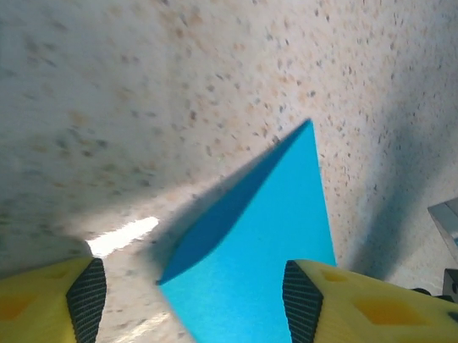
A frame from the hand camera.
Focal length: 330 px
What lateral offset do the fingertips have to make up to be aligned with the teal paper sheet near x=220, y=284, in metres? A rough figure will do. 0.01 to the right
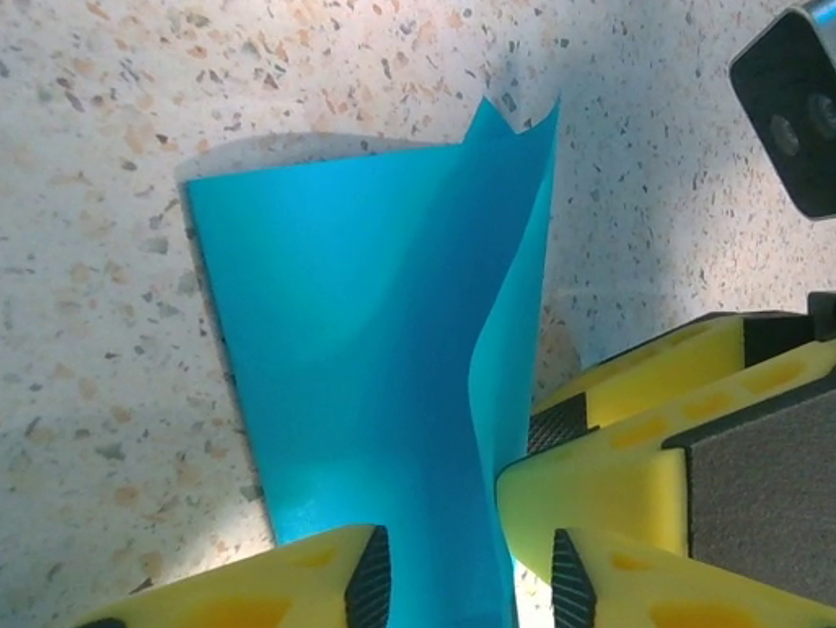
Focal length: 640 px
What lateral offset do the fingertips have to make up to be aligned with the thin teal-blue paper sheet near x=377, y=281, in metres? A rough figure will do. 0.02 to the left
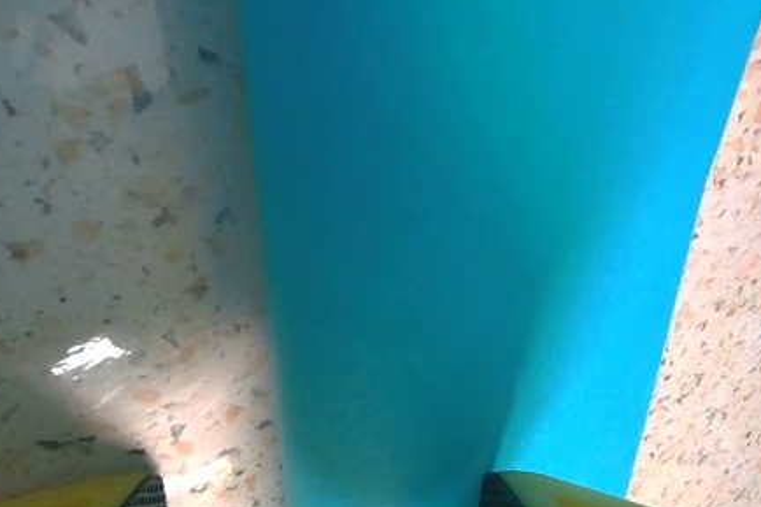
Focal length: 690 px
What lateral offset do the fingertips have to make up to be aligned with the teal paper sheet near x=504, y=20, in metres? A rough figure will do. 0.02 to the right
